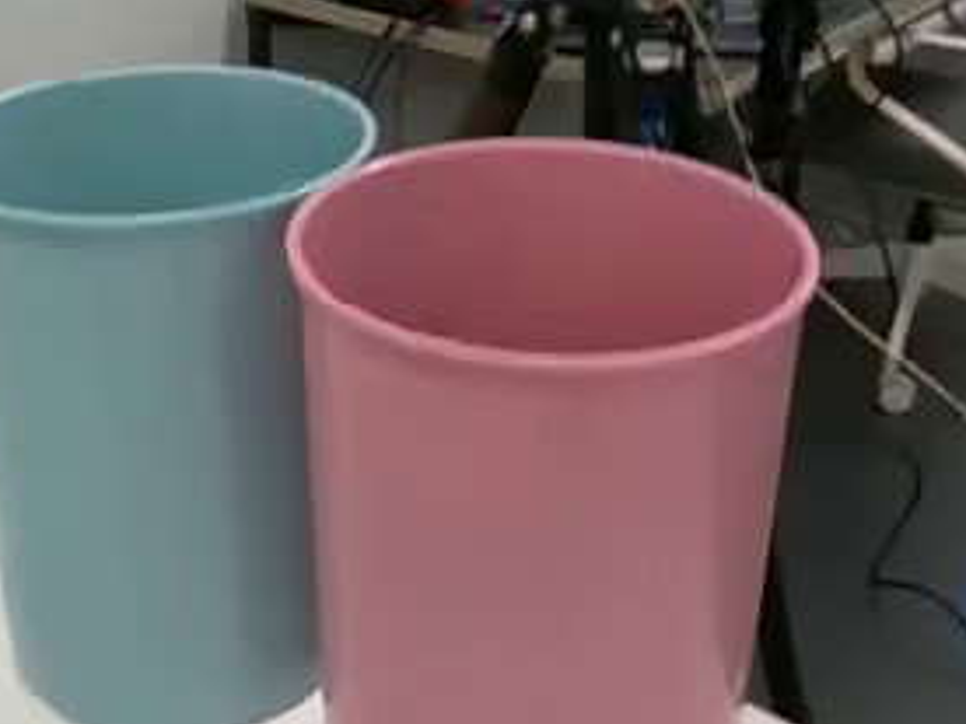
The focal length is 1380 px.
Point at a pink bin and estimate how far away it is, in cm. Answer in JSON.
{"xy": [544, 452], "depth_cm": 36.9}
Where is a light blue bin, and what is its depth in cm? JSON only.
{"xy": [124, 306], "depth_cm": 45.0}
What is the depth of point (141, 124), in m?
0.579
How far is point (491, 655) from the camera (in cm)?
40.2
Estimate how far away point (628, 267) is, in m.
0.505
